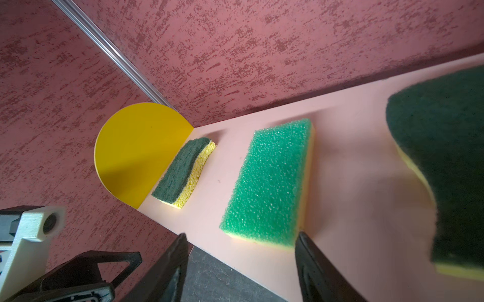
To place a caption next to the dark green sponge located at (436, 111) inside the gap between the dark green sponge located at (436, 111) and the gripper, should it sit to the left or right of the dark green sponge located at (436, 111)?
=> Left
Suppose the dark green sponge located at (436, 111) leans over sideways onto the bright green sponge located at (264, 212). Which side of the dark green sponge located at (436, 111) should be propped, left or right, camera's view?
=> Left
